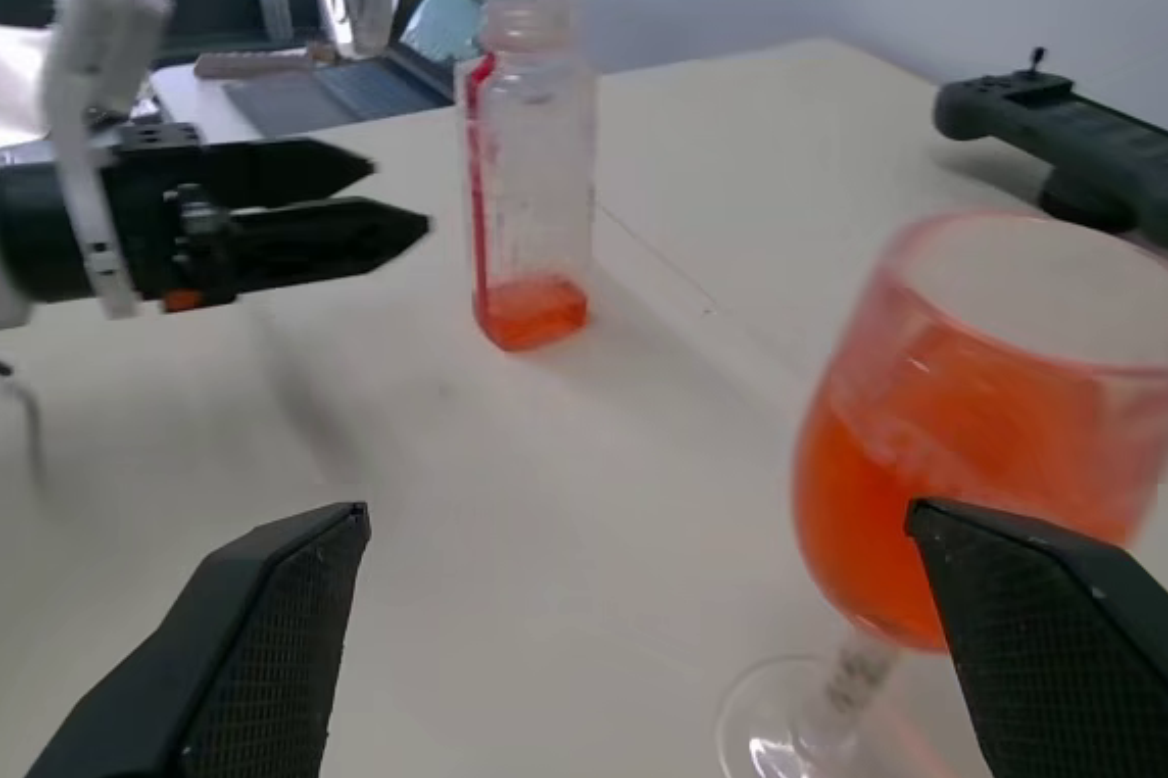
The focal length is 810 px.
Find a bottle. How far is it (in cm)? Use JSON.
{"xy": [525, 99], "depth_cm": 31.8}
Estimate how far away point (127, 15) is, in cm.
23.8
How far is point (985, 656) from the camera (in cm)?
8.7
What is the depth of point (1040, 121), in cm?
51.1
